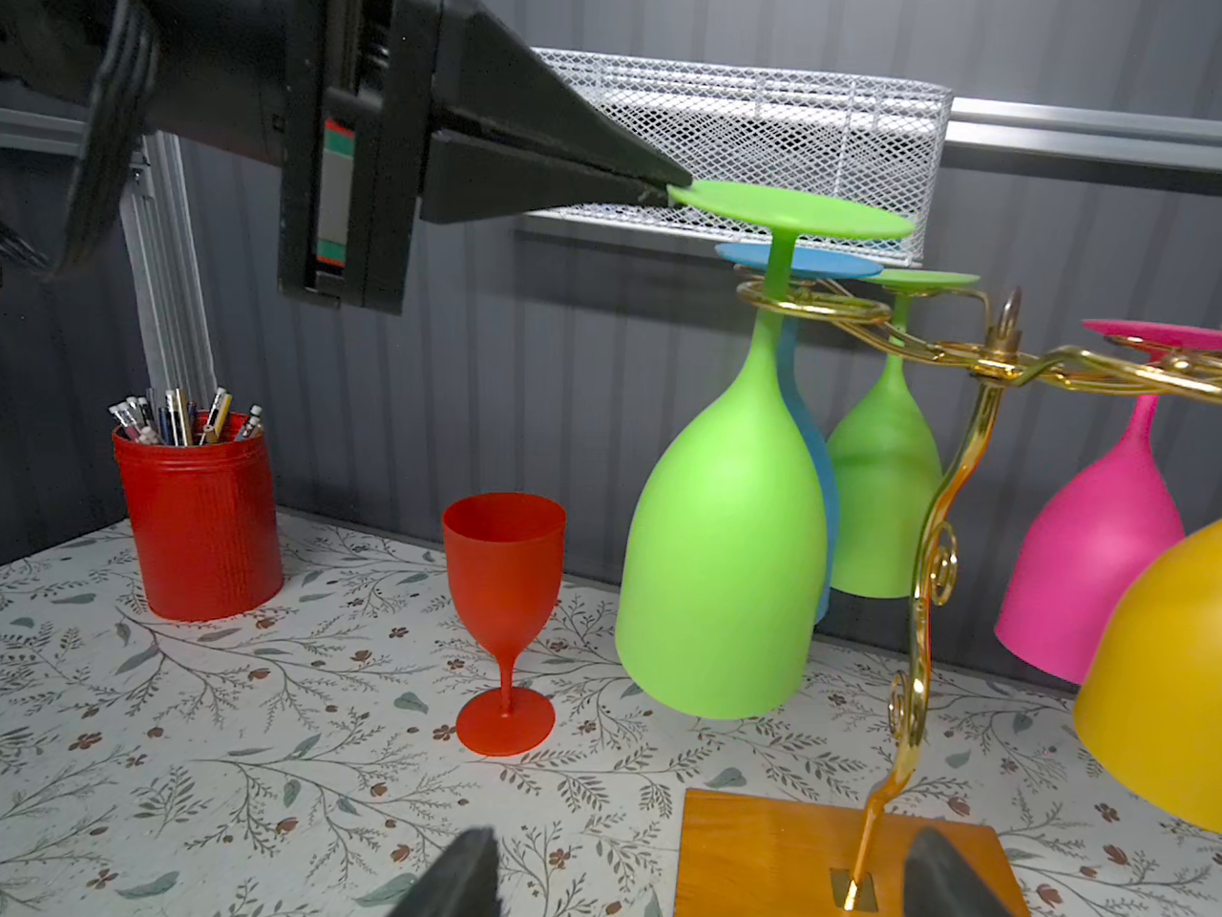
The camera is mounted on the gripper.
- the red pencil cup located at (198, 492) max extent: 15 cm
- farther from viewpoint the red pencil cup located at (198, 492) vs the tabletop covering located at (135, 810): the red pencil cup
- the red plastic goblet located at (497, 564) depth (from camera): 42 cm
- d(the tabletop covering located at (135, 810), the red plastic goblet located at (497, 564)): 27 cm
